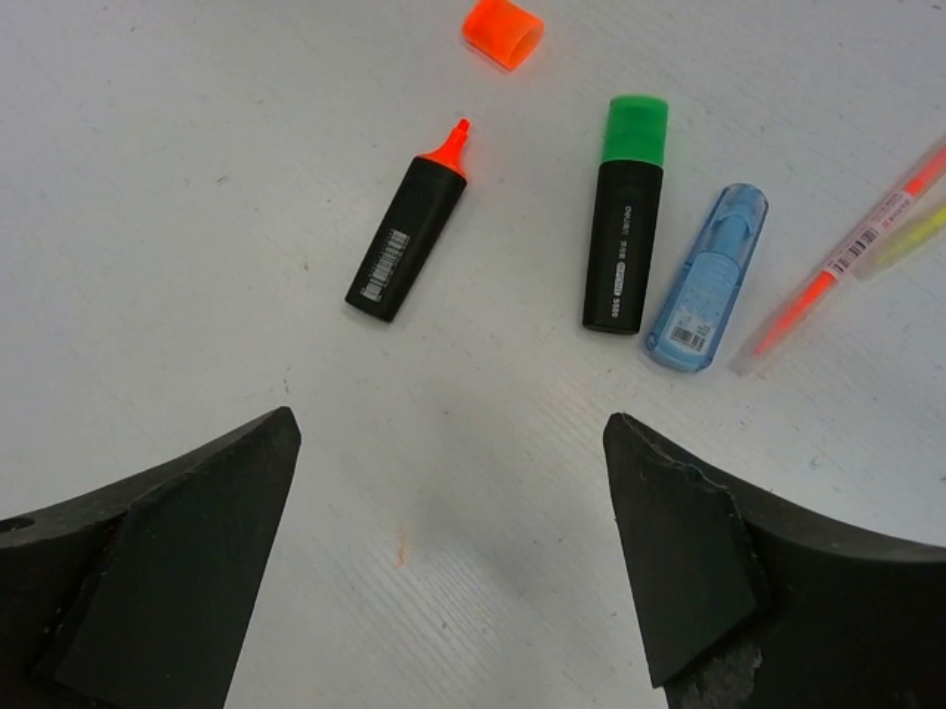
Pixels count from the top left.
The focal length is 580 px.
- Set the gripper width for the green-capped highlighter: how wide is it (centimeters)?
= 2.6
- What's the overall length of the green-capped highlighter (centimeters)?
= 10.5
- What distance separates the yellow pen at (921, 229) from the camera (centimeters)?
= 23.6
